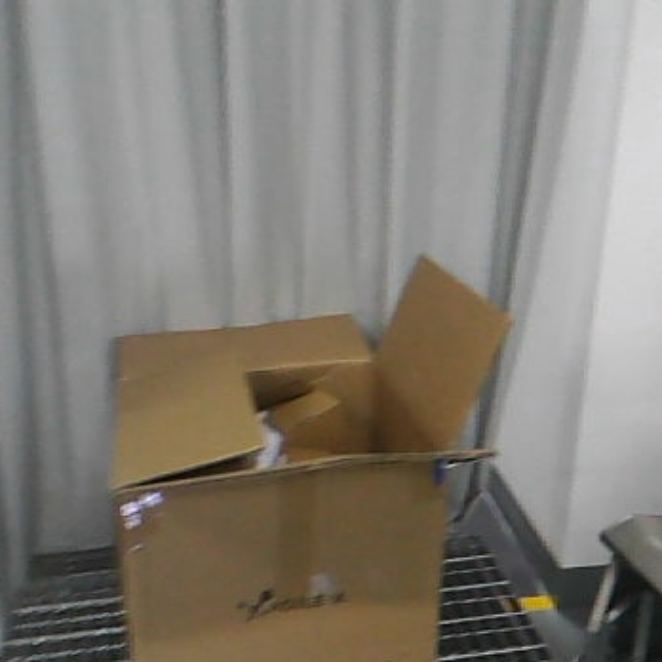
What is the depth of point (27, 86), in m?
1.73
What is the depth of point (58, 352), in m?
1.98
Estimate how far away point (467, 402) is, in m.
1.45
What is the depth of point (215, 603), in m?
1.45
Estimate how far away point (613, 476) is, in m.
2.04
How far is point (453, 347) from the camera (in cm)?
155.0
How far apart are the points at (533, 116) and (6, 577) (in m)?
1.42
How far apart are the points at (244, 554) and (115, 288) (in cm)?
71.9
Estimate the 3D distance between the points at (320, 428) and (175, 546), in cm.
43.4
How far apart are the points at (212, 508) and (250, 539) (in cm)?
8.1
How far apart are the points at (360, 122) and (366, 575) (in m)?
0.90
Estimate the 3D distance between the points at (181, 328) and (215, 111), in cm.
43.3
